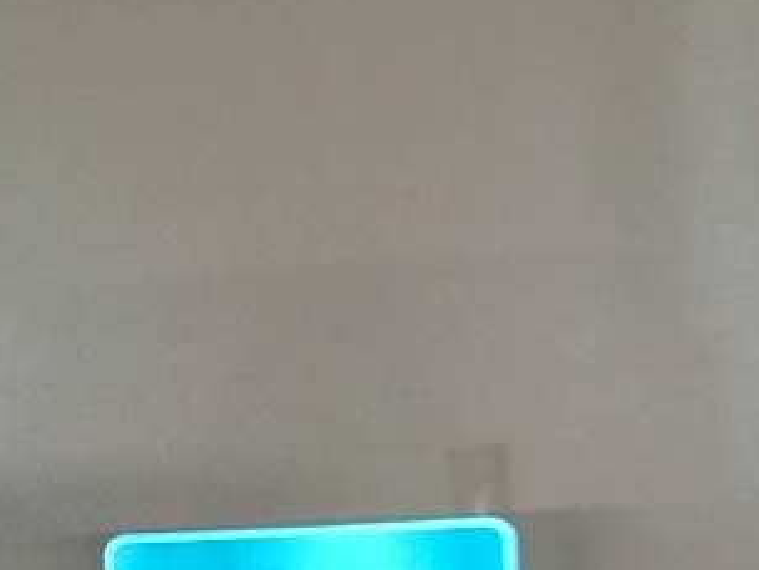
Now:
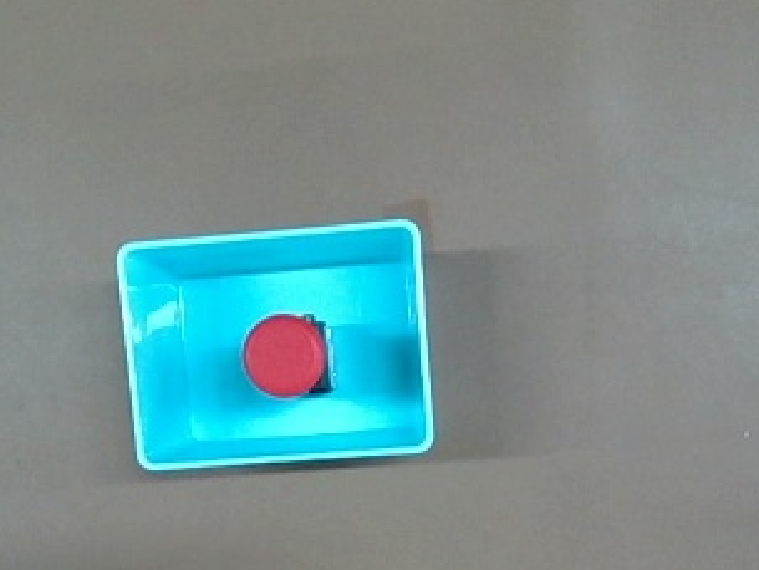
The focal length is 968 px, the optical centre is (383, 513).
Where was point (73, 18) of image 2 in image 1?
[49, 201]
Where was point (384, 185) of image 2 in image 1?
[449, 425]
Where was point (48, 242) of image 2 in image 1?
[11, 483]
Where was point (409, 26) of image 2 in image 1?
[486, 226]
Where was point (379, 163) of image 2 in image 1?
[443, 397]
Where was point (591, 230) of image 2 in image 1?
[711, 489]
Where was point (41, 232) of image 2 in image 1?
[1, 470]
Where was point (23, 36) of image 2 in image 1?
out of view
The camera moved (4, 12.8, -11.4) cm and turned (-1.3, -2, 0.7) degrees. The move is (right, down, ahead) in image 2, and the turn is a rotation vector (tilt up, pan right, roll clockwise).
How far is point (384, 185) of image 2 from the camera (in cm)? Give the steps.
In image 1: (449, 425)
Lens distortion: small
Without the rotation = (449, 425) rotated by (1.3, 2, -0.7) degrees = (482, 401)
Disparity in y = 401 − 185 = 216 px
Pixels from centre = 401 − 513 = -112 px
Depth = (focal length × move down − pixels from centre × move ahead) ÷ disparity = (968 × 12.8 − (-112) × (-11.4)) ÷ 216 = (12390.4 − 1276.8) ÷ 216 = 11113.6 ÷ 216 = 51.5 cm
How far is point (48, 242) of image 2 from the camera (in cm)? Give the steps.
In image 1: (11, 483)
Lens distortion: small
Without the rotation = (11, 483) rotated by (1.3, 2, -0.7) degrees = (49, 466)
Disparity in y = 466 − 242 = 224 px
Pixels from centre = 466 − 513 = -47 px
Depth = (focal length × move down − pixels from centre × move ahead) ÷ disparity = (968 × 12.8 − (-47) × (-11.4)) ÷ 224 = (12390.4 − 535.8) ÷ 224 = 11854.6 ÷ 224 = 52.9 cm
